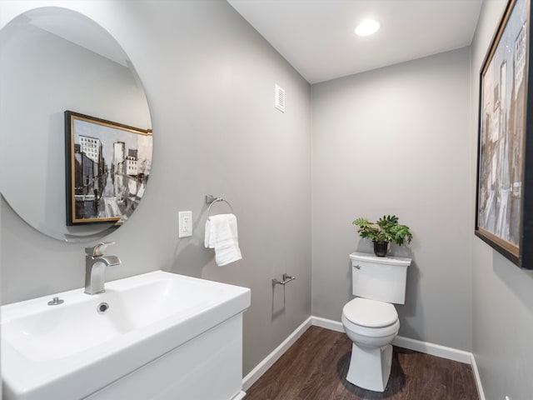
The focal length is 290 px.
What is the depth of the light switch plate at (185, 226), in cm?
149.4
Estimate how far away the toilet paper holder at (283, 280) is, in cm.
235.0
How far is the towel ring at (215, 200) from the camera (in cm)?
165.0
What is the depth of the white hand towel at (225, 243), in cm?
155.3
